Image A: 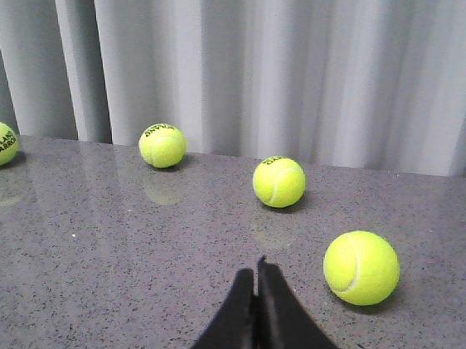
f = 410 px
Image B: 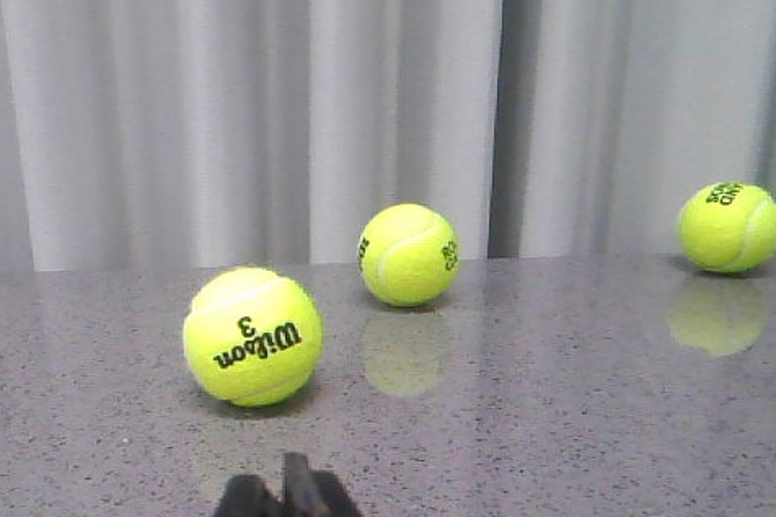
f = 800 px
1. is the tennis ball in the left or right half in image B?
left
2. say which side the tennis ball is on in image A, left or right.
right
